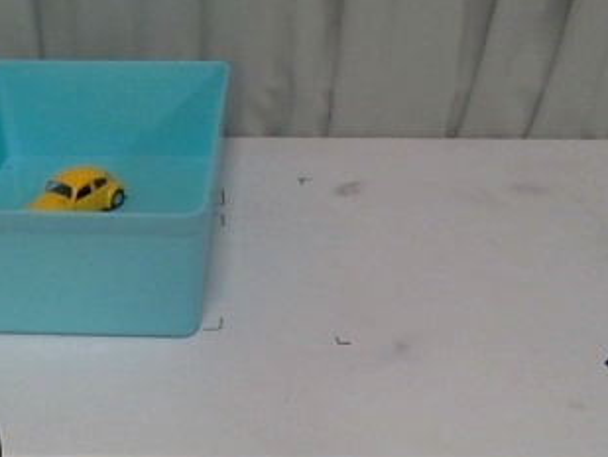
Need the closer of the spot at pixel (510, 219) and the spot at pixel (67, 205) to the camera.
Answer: The spot at pixel (67, 205), I think.
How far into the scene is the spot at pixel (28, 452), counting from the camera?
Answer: The spot at pixel (28, 452) sits about 16.8 inches away.
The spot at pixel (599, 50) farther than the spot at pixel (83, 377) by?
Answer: Roughly 10.2 inches farther from the camera.
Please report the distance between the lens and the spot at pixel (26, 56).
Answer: The depth is 28.1 inches.
